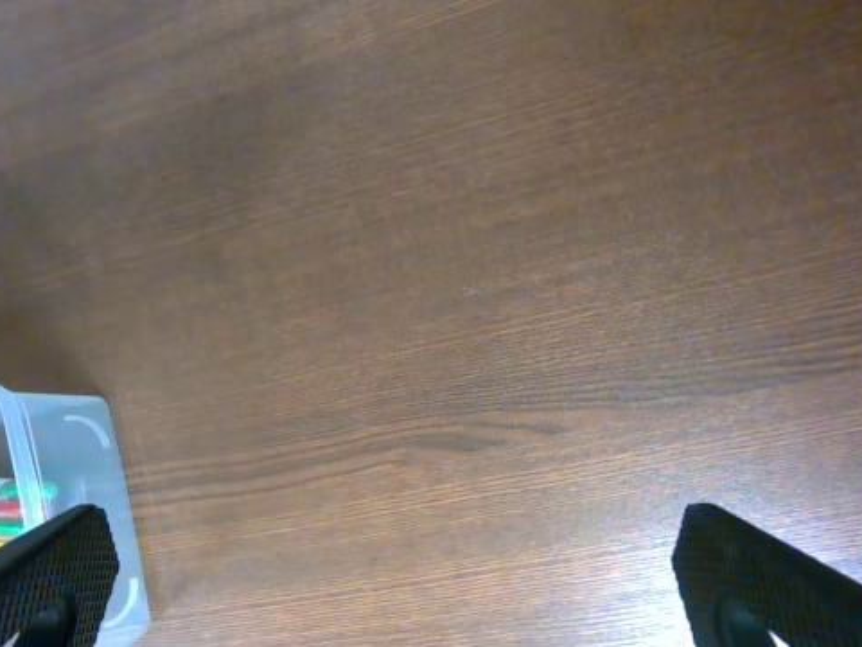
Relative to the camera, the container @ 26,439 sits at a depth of 0.306 m.
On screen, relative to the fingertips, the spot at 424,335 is higher.
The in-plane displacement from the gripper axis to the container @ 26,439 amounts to 0.192 m to the left and 0.113 m down.
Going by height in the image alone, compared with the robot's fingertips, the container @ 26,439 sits higher.
